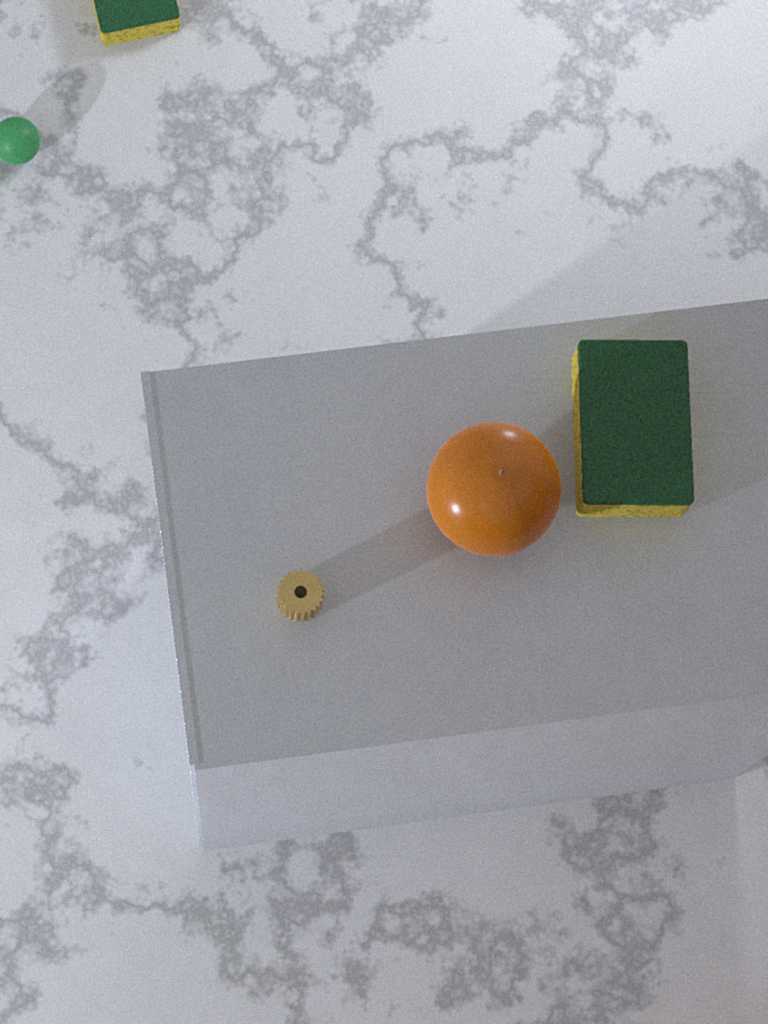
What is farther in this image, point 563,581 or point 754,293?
point 754,293

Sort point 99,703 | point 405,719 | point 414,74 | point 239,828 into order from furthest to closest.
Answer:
point 414,74
point 99,703
point 239,828
point 405,719

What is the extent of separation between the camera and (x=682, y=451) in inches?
58.63

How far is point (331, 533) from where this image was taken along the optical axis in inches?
59.08

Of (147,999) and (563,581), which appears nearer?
(563,581)

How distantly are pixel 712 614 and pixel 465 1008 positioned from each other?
514 millimetres

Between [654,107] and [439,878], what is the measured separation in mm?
685

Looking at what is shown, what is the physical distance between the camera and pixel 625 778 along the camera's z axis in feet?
5.994

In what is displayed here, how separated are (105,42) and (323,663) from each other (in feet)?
2.545

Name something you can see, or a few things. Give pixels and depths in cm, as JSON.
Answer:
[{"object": "gear", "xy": [304, 587], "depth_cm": 147.0}, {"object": "sponge", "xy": [632, 428], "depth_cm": 149.1}]

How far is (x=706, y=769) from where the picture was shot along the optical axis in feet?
6.056

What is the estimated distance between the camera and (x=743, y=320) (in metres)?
1.552

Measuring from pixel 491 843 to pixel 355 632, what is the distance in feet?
1.559

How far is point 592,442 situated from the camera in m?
1.487

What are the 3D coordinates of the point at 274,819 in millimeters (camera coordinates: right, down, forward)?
(-80, 224, 1760)

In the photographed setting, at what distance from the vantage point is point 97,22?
6.735 ft

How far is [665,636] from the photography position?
4.913 ft

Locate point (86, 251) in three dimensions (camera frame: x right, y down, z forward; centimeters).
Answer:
(-24.7, -21.7, 201.0)
